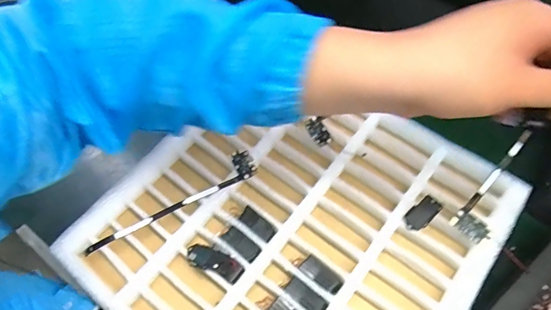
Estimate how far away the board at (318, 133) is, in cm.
42.4
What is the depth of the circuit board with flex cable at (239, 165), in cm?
38.8
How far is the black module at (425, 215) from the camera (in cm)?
37.5
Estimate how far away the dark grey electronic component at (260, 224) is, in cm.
38.6
